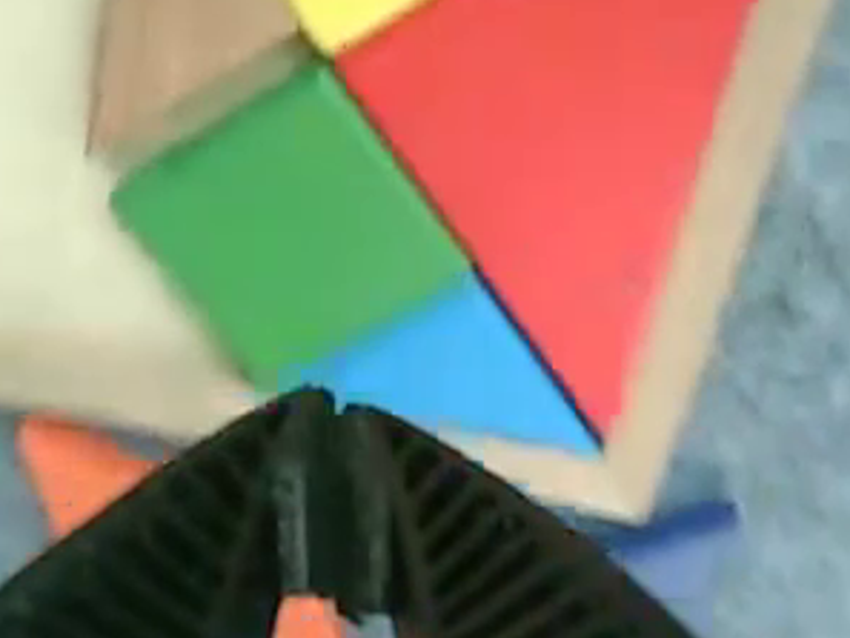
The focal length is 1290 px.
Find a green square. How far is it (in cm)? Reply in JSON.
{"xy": [290, 218], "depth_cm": 16.8}
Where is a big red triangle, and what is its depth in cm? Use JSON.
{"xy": [593, 87], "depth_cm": 16.1}
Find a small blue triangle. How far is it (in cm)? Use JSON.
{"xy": [450, 356], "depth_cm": 17.7}
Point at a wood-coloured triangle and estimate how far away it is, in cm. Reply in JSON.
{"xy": [176, 15], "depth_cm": 16.0}
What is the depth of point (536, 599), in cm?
9.8
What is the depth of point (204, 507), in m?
0.105
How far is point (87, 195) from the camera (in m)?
0.175
